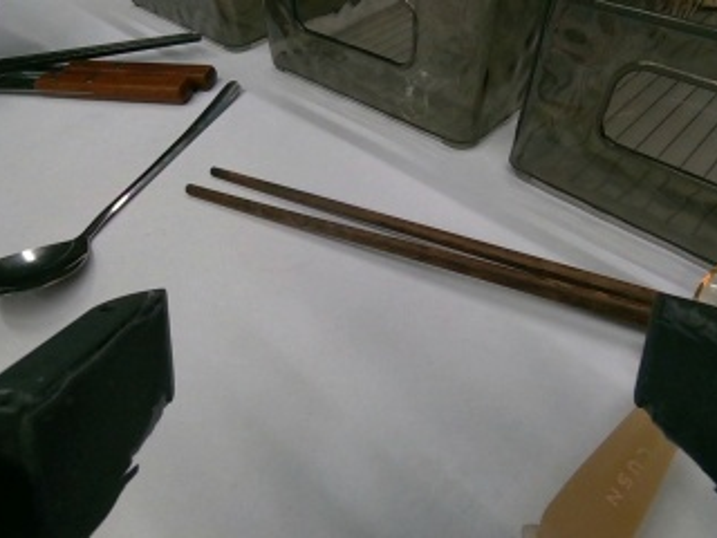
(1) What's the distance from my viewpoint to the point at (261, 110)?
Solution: Approximately 10.6 inches.
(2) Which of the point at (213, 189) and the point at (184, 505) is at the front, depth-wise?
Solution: The point at (184, 505).
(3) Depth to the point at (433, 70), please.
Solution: Approximately 8.7 inches.
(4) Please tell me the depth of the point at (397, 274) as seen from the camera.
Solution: Approximately 7.3 inches.
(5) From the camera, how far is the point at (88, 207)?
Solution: Approximately 8.7 inches.
